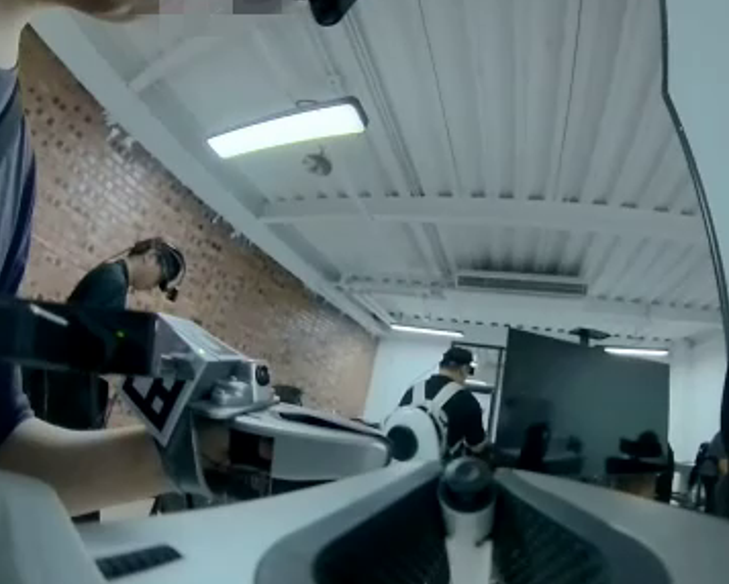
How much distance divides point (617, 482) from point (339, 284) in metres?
3.827

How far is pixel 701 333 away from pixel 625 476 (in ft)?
12.328

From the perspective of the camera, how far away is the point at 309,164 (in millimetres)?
2043

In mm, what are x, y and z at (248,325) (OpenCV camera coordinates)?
(-1238, 342, 3369)

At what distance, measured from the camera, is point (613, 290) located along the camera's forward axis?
2907 millimetres

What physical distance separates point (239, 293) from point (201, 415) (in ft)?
10.741

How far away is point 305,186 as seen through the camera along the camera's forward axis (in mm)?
2989

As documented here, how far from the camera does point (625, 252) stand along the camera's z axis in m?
2.234

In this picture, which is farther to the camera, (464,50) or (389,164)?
(389,164)

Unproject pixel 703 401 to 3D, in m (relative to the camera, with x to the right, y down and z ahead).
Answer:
(4.548, 1.539, 2.415)

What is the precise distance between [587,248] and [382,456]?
309.4cm

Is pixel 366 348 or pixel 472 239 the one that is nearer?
pixel 472 239

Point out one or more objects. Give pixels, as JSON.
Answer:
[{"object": "marker", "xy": [464, 542]}]

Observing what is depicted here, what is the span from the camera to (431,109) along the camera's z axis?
1.776 meters

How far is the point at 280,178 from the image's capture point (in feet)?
9.760

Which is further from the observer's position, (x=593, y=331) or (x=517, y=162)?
(x=517, y=162)

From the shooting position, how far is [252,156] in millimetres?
2752

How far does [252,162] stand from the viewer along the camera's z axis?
2841 millimetres
